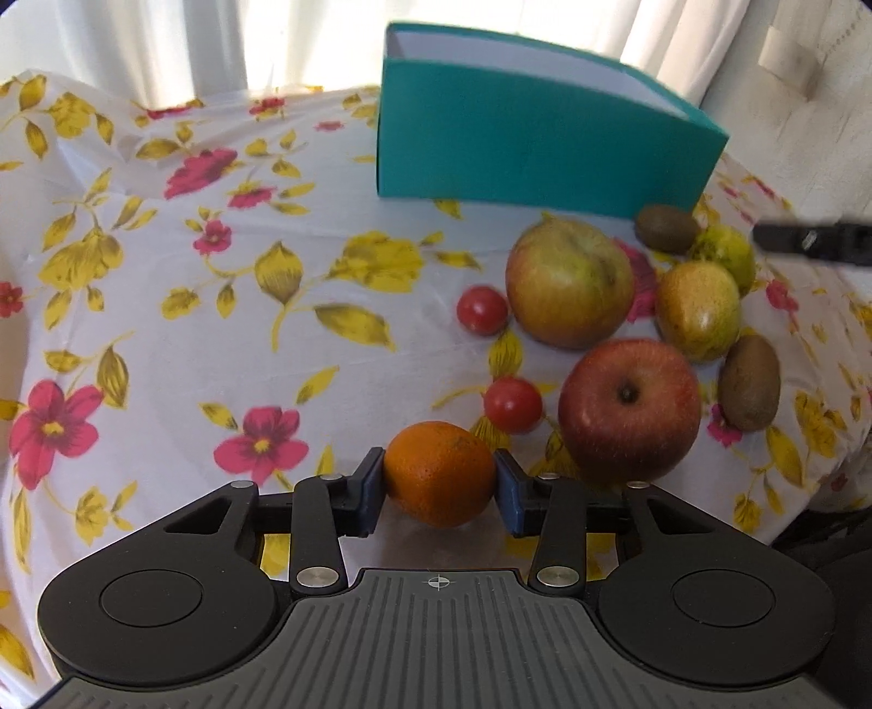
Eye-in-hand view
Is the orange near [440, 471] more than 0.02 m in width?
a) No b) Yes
b

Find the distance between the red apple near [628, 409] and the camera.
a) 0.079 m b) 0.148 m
b

